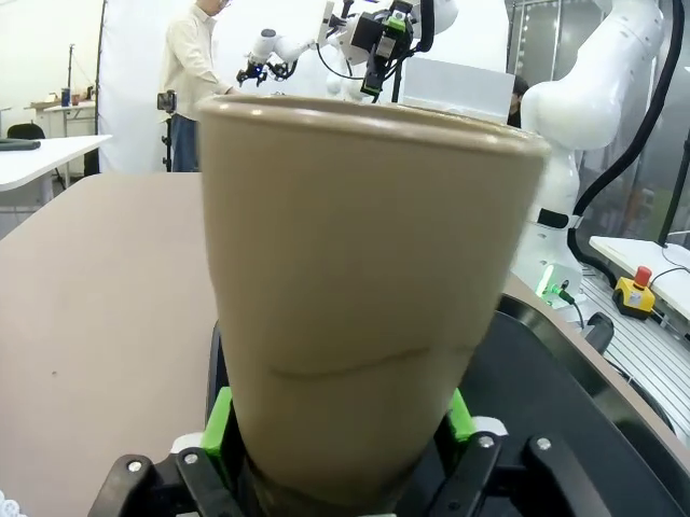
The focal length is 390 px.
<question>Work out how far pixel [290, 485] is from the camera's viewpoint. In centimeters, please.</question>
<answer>About 9.7 centimeters.</answer>
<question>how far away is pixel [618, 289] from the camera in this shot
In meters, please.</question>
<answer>That's 0.691 meters.</answer>
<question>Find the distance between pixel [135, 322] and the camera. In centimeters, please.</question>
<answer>I'd estimate 25.0 centimeters.</answer>
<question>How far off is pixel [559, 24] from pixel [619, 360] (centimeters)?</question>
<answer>Roughly 369.9 centimeters.</answer>
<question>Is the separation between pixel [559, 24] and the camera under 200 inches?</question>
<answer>Yes</answer>
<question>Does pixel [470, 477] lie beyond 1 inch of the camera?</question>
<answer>Yes</answer>
